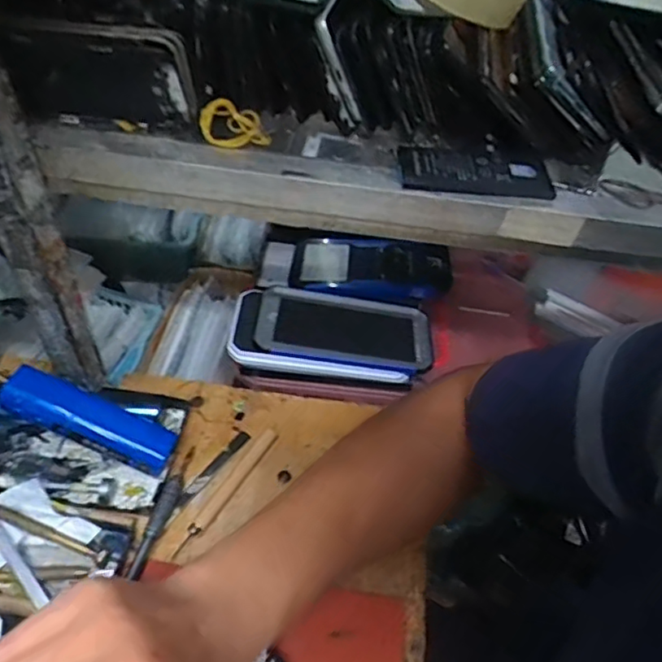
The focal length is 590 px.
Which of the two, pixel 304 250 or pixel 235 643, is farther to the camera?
pixel 304 250

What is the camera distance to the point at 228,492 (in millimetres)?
471

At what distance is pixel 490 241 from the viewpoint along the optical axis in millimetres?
394

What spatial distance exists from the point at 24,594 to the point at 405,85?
43.1 centimetres

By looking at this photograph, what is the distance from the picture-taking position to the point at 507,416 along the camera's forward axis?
386 millimetres

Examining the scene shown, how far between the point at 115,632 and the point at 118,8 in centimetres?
35.7

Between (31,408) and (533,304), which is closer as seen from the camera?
(31,408)

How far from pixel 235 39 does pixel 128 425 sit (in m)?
0.295

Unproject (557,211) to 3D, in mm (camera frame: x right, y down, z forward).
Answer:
(139, -73, 364)

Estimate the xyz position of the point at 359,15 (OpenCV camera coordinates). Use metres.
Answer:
(0.019, -0.209, 0.392)

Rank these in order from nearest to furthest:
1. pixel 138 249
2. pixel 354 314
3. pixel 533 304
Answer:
pixel 354 314, pixel 533 304, pixel 138 249

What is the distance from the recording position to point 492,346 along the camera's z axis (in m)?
0.646

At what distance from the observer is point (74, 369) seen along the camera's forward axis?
499 mm

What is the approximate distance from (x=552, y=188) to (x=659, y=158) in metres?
0.072

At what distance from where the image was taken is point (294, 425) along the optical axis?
0.521 metres

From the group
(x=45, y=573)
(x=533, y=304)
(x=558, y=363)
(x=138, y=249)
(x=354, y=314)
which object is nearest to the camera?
(x=558, y=363)

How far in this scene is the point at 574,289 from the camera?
0.656m

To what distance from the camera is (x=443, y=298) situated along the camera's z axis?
632 millimetres

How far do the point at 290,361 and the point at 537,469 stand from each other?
0.826 feet

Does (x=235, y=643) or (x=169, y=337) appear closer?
(x=235, y=643)

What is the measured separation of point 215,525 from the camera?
45.4 cm

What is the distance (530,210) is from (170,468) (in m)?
0.328

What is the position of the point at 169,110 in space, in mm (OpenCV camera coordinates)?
(-105, -144, 386)
